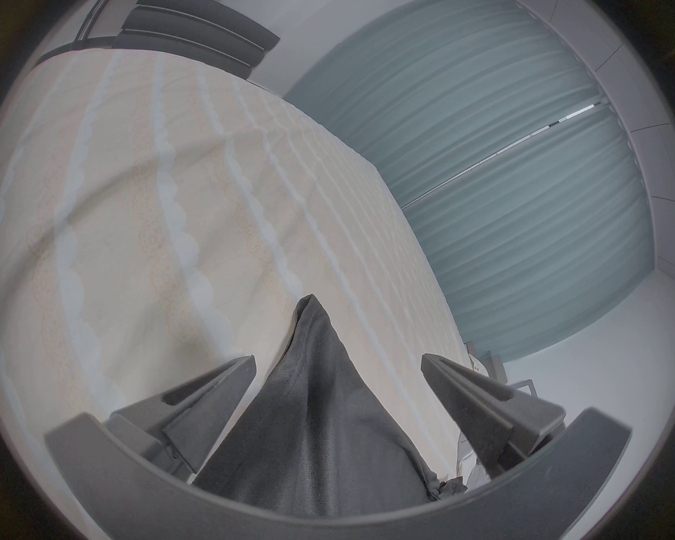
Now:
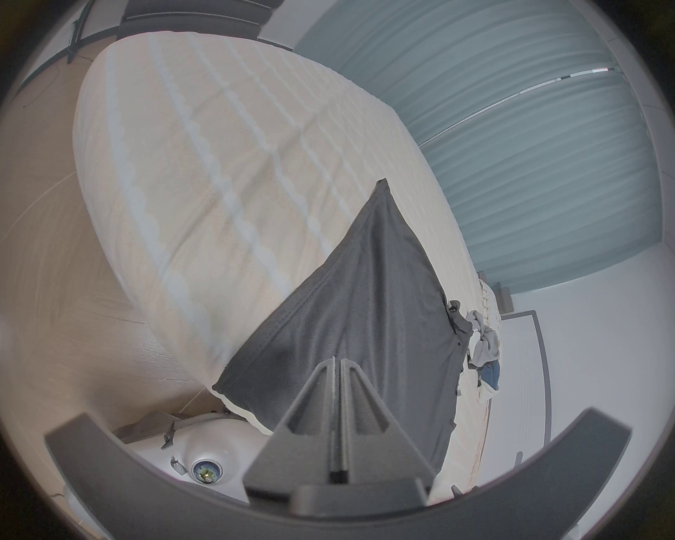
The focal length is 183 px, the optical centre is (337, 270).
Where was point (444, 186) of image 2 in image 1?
[431, 250]
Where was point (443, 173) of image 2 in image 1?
[430, 235]
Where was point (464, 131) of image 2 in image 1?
[455, 189]
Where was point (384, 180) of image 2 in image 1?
[332, 298]
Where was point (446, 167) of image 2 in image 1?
[434, 229]
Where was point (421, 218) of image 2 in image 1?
[408, 331]
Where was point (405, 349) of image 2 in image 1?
out of view
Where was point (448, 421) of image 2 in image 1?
out of view
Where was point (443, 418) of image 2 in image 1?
out of view
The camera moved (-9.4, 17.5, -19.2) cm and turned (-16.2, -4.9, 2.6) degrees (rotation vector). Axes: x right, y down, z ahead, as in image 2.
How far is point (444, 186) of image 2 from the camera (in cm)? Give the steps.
Match in image 1: (431, 250)
Lens distortion: too large to triangulate
Estimated depth ≈ 128.3 cm
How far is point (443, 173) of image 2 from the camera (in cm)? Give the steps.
Match in image 1: (430, 235)
Lens distortion: too large to triangulate
Estimated depth ≈ 123.2 cm
